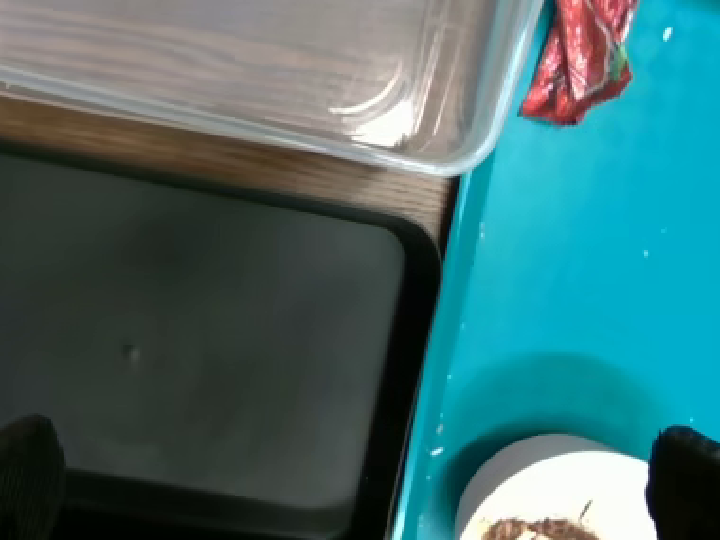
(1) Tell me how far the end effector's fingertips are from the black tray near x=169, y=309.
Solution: 23 centimeters
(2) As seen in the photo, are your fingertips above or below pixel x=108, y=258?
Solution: below
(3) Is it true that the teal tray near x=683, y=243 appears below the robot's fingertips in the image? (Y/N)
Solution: N
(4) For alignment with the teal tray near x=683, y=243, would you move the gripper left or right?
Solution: right
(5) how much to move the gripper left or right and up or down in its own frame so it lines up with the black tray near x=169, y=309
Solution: left by 9 centimeters, down by 10 centimeters
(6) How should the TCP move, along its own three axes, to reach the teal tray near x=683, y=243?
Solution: right by 17 centimeters, down by 7 centimeters, forward by 21 centimeters
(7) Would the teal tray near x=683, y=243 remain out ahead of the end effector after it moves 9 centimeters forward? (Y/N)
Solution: Y
